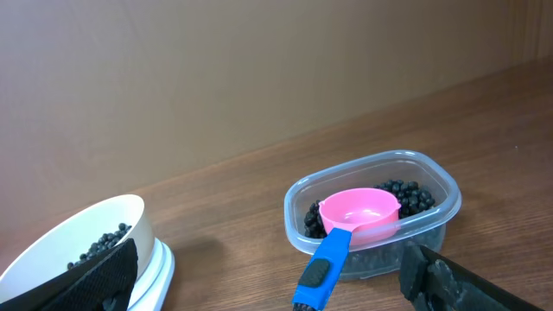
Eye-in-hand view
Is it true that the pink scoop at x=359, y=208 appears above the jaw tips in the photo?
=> Yes
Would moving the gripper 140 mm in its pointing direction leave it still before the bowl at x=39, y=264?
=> Yes
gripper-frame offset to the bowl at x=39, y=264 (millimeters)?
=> 298 mm to the left, 201 mm down and 188 mm forward
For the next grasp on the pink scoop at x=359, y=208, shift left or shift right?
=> Right
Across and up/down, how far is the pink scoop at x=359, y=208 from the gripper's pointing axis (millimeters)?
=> 90 mm to the right and 104 mm down
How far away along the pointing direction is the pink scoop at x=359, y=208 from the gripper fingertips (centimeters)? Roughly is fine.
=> Approx. 18 cm
